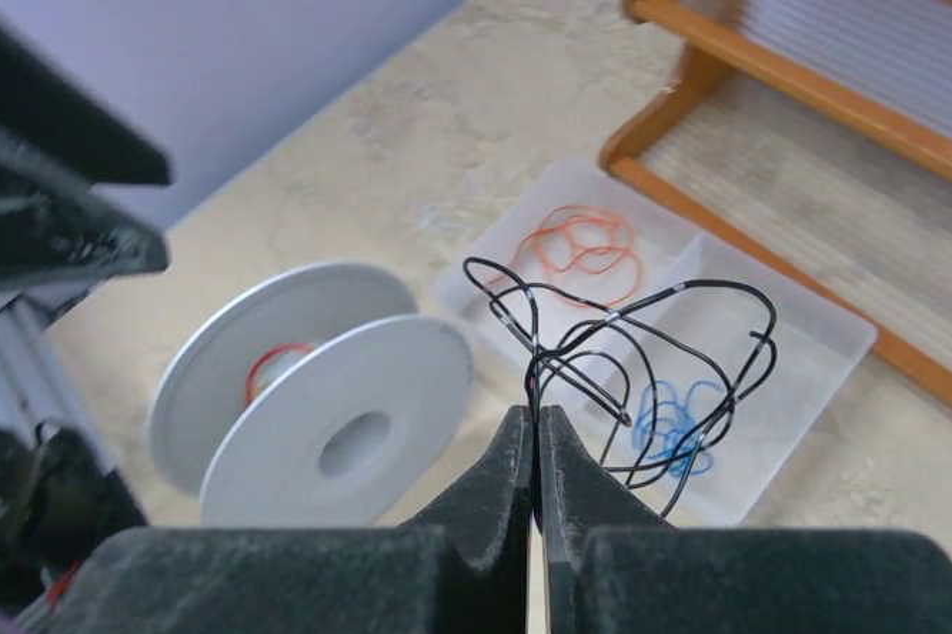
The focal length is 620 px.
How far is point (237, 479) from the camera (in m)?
0.331
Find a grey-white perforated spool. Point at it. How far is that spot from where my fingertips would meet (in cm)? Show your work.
Where the fingertips would meet: pixel (535, 416), depth ≈ 15.0 cm
Grey-white perforated spool: pixel (318, 300), depth ≈ 38.3 cm
Forward = object depth − fingertip depth = 38.3 − 15.0 = 23.3 cm
Right of the fingertips ≈ -13.7 cm
Down from the fingertips ≈ -4.8 cm
Distance = √(forward² + right² + down²) = √(23.3² + (-13.7)² + (-4.8)²) = 27.5 cm
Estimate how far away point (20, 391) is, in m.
0.600
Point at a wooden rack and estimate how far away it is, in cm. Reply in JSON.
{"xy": [721, 53], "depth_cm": 42.1}
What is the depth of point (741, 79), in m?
0.605
